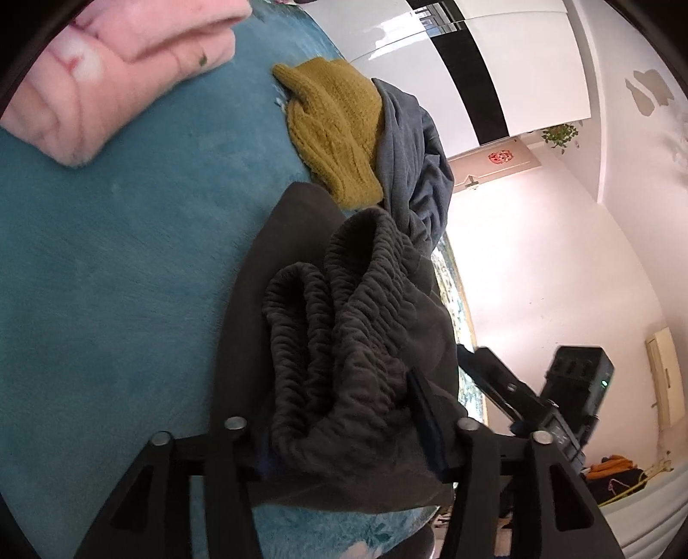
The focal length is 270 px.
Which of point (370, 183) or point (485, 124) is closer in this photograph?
point (370, 183)

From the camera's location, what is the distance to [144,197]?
10.1 cm

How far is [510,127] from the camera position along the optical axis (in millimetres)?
1419

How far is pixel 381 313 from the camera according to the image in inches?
4.69

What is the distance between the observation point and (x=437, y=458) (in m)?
0.065

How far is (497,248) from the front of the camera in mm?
2432

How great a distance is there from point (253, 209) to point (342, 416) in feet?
0.515

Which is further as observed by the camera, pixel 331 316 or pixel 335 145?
pixel 335 145

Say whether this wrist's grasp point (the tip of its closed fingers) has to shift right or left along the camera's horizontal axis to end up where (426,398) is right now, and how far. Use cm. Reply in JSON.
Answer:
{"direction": "right", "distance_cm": 2.9}

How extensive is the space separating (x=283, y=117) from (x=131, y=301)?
11.41 inches

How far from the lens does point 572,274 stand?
186.4 centimetres

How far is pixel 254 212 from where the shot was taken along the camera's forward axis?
0.586 feet

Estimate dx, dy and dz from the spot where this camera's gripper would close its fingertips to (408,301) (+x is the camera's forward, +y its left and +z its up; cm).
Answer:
(0.5, -3.2, 3.6)

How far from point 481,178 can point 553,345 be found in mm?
2196

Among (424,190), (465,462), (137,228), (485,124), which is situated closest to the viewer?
(465,462)

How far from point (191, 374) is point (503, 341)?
2.537 metres

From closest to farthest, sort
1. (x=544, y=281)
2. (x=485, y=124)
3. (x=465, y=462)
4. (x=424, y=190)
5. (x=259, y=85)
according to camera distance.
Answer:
(x=465, y=462)
(x=259, y=85)
(x=424, y=190)
(x=485, y=124)
(x=544, y=281)

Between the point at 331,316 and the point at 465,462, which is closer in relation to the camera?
the point at 465,462

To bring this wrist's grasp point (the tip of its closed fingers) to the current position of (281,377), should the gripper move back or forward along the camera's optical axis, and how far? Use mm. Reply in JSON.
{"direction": "back", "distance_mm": 24}

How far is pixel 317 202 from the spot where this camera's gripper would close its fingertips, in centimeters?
12.4

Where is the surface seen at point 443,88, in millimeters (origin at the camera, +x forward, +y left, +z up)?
(1252, -646, 1443)

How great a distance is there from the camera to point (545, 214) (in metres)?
2.186

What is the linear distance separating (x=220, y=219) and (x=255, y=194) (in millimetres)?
49

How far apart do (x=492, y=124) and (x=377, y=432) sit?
2.215 m

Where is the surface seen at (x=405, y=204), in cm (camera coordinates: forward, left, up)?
(35.7, -8.5, 14.1)

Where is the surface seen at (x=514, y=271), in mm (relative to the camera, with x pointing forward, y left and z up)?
(2255, -1669, 313)

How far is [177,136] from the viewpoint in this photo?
124 millimetres
